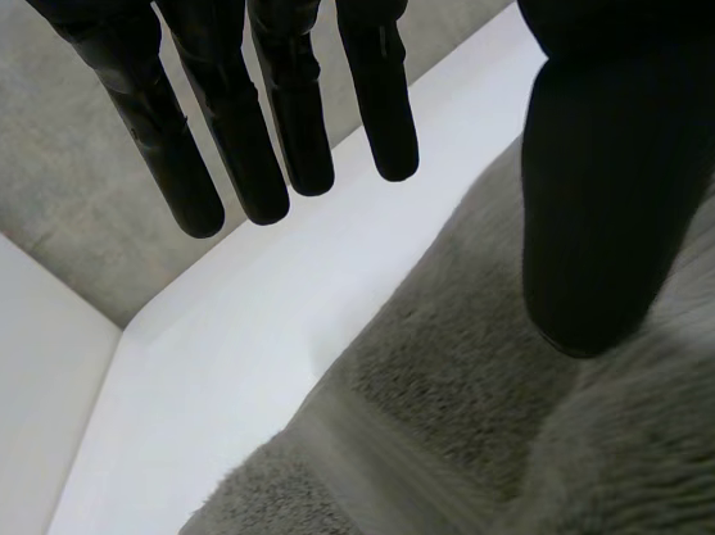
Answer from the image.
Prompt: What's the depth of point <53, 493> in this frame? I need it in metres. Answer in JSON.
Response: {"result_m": 0.395}

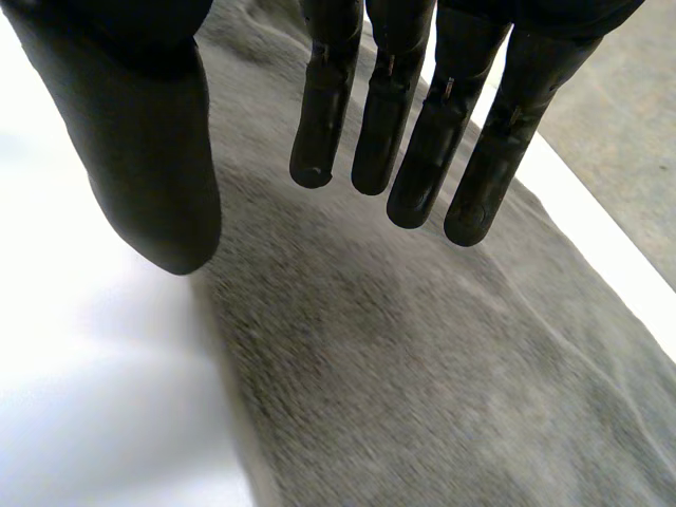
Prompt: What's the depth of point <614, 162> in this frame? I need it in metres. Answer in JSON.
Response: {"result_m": 0.703}

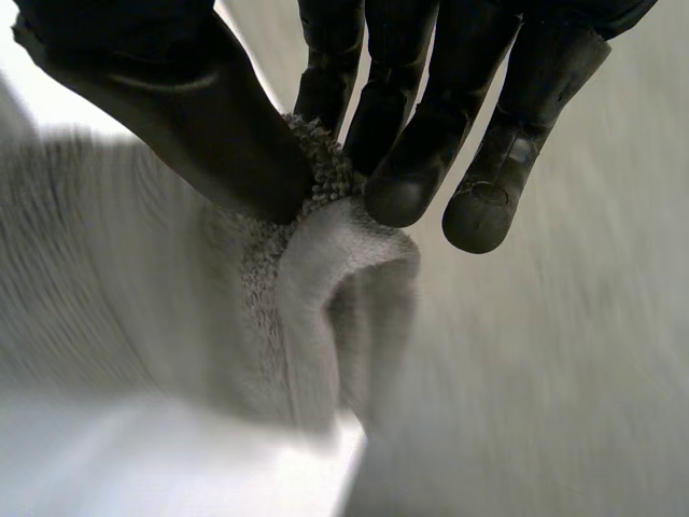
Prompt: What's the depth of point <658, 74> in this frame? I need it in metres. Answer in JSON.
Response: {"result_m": 0.445}

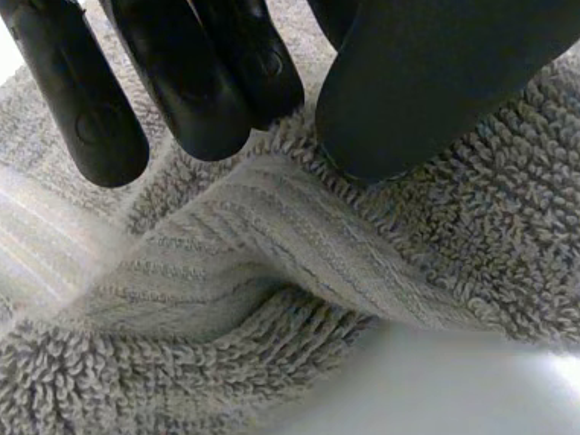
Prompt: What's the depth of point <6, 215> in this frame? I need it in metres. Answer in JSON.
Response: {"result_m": 0.227}

